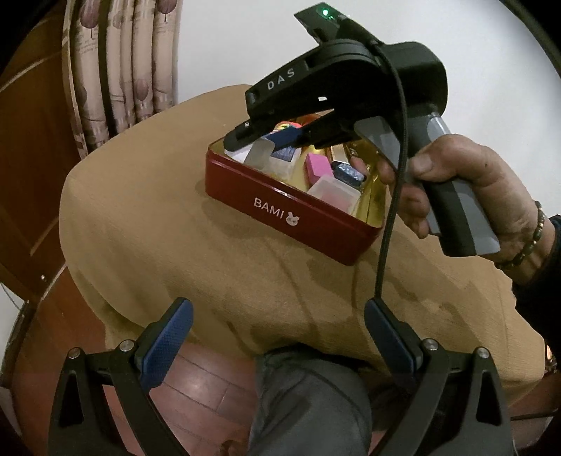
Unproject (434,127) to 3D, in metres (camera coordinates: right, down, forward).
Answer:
(0.081, -0.058, 0.079)

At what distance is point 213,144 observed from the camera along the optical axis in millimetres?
178

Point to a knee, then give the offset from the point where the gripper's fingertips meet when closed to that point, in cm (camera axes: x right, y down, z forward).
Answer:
(309, 403), offset (3.0, 12.2, 2.9)

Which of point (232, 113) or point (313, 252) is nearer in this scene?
point (313, 252)

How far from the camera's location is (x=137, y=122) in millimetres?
587

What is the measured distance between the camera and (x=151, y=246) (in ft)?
0.55

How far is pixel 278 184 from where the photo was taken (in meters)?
0.16

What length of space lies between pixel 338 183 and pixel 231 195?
115 mm

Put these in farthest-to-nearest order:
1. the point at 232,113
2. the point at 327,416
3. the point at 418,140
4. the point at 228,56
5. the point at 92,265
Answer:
the point at 228,56 > the point at 232,113 > the point at 92,265 > the point at 327,416 > the point at 418,140

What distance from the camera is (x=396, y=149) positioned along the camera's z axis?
0.302ft

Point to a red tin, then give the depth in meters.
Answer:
(281, 210), 0.178 meters

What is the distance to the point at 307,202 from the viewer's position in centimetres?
16.4

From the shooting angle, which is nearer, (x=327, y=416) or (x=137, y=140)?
(x=327, y=416)

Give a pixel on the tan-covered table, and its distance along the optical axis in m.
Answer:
[175, 228], 0.179 m

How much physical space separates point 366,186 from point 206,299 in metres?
0.23

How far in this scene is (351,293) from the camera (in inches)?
6.95

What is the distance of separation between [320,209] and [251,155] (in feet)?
0.25

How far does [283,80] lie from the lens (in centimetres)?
8.5

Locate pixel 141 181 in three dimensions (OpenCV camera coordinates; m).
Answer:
(-0.155, -0.065, 0.204)

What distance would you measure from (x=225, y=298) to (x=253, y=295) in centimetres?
2.2
